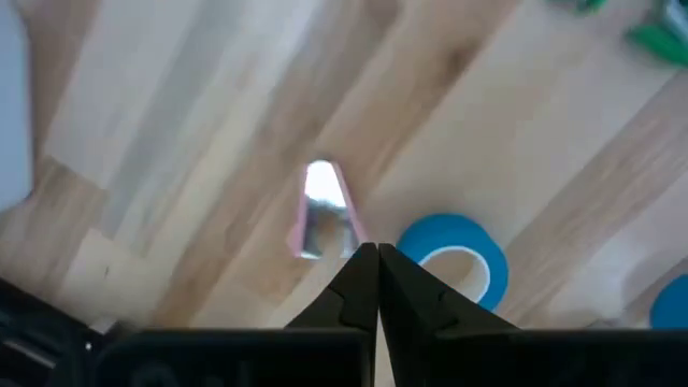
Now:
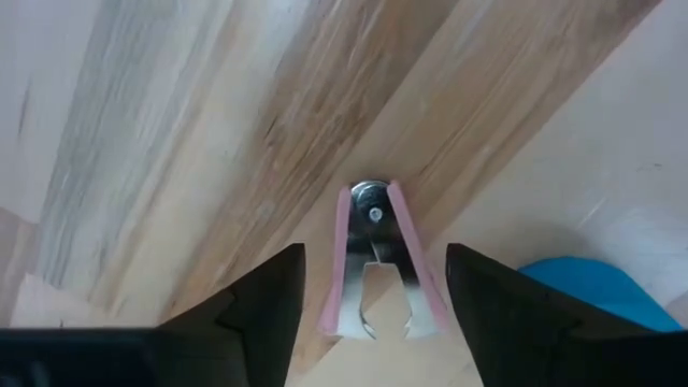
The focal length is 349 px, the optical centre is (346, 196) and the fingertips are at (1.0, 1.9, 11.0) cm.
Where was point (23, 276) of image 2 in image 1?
[87, 230]
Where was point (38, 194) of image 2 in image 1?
[111, 169]
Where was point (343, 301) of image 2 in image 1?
[306, 238]
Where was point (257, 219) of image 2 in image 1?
[254, 187]
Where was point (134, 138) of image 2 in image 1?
[180, 137]
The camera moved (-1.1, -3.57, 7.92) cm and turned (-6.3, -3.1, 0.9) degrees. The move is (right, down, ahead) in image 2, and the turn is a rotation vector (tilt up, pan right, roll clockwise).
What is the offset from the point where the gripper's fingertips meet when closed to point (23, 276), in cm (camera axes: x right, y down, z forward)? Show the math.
Match in image 1: (87, 230)
Lens distortion: small
Without the rotation = (87, 230) rotated by (6.3, 3.1, -0.9) degrees = (117, 195)
Parallax in x = 117 - 23 = 94 px
Pixels from centre = 117 - 346 = -229 px
Depth = (focal length * move right - pixels from centre * move ahead) / parallax = (349 * (-1.1) - (-229) * 7.92) / 94 = (-383.9 - (-1813.68)) / 94 = 1429.78 / 94 = 15.2 cm
Right of the camera: about -14.3 cm
Down from the camera: about 3.5 cm
From the fingertips = (right, down, depth) - fingertips = (-14.3, 3.5, 15.2) - (1.0, 1.9, 11.0) = (-15.3, 1.6, 4.2) cm
Between the fingers? no
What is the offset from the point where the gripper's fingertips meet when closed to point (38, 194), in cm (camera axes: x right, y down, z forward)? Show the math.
Match in image 1: (111, 169)
Lens distortion: small
Without the rotation = (111, 169) rotated by (6.3, 3.1, -0.9) degrees = (134, 135)
Parallax in x = 134 - 38 = 96 px
Pixels from centre = 134 - 346 = -212 px
Depth = (focal length * move right - pixels from centre * move ahead) / parallax = (349 * (-1.1) - (-212) * 7.92) / 96 = (-383.9 - (-1679.04)) / 96 = 1295.14 / 96 = 13.5 cm
Right of the camera: about -12.1 cm
Down from the camera: about -0.1 cm
From the fingertips = (right, down, depth) - fingertips = (-12.1, -0.1, 13.5) - (1.0, 1.9, 11.0) = (-13.1, -2.0, 2.5) cm
Between the fingers? no
